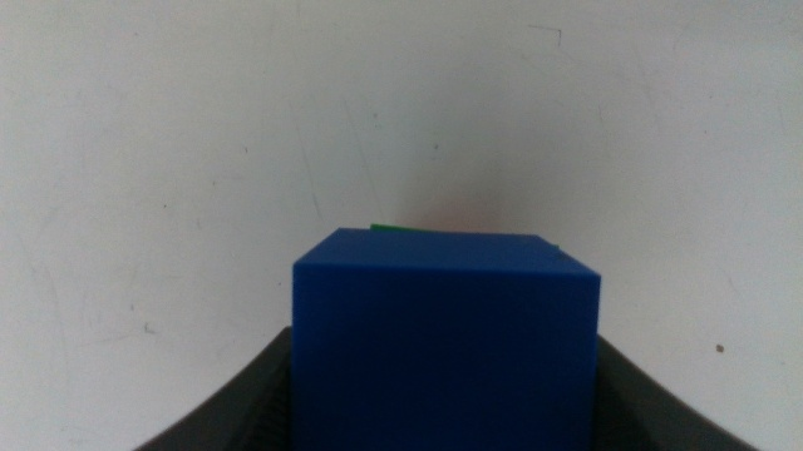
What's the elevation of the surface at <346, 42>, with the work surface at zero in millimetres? approximately 0 mm
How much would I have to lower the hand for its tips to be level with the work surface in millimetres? approximately 122 mm
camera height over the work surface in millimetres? approximately 242 mm
